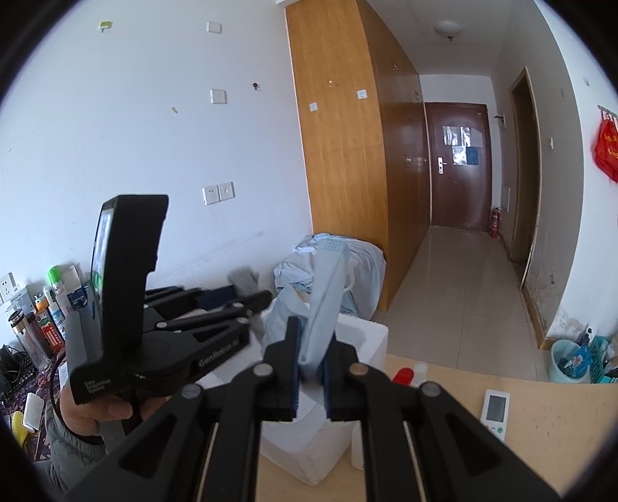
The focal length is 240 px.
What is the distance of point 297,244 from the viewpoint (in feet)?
5.46

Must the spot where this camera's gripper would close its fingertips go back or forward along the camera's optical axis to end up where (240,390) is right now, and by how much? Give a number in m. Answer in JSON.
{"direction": "back", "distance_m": 0.062}

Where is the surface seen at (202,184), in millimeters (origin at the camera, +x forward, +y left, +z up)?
(1001, 509, 373)

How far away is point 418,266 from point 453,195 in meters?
1.77

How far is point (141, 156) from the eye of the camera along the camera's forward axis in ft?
2.36

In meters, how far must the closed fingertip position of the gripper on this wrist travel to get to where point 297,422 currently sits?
0.10

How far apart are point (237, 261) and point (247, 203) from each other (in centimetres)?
32.1

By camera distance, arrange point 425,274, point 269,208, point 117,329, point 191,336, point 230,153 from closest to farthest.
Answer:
point 117,329
point 191,336
point 230,153
point 269,208
point 425,274

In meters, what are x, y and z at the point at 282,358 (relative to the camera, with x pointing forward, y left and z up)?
(0.086, 0.011, -0.037)

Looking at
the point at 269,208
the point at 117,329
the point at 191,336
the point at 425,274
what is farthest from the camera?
the point at 425,274

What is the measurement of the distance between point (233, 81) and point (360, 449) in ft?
4.94

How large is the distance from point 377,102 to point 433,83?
2702mm

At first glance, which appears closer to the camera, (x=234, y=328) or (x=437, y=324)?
(x=234, y=328)

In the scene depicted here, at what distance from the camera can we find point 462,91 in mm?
2281

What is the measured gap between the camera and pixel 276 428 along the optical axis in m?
0.16

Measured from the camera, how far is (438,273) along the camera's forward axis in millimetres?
2095

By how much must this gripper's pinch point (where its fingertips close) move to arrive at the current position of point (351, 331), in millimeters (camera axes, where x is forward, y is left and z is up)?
(144, -49, -46)

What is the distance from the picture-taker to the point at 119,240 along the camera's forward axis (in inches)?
3.12

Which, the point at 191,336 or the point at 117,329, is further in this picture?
the point at 191,336

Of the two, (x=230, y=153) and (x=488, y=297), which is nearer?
(x=230, y=153)

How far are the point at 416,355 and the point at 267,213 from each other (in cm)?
125.0

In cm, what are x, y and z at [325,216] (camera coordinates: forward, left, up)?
(170.1, -11.7, 34.0)

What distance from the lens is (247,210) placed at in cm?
125.6

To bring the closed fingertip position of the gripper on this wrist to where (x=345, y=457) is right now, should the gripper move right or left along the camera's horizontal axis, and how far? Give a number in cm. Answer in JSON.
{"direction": "right", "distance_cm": 4.7}

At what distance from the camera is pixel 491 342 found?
3.819ft

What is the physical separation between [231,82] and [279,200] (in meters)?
0.81

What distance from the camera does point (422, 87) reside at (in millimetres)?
2611
